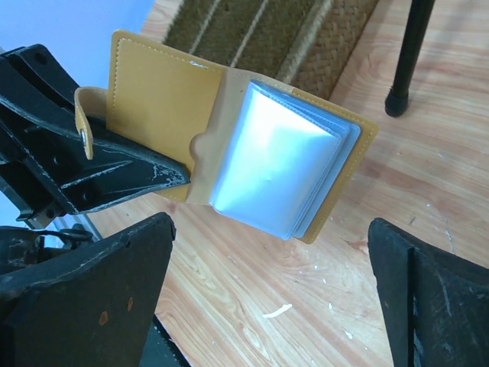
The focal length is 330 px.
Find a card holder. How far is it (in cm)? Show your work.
Pixel: (268, 144)
Opposite edges: (79, 88), (345, 183)
Size in pixels = √((345 - 79)² + (183 - 88)²) = 282 px
Physical size ≈ 16.2 cm
Distance from the camera = focal length · physical size / size in pixels = 330 · 16.2 / 282 = 19.0 cm
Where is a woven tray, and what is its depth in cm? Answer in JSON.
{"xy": [286, 40], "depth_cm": 37.1}
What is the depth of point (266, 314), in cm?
30.7
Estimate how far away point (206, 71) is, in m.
0.178
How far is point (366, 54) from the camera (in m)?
0.320
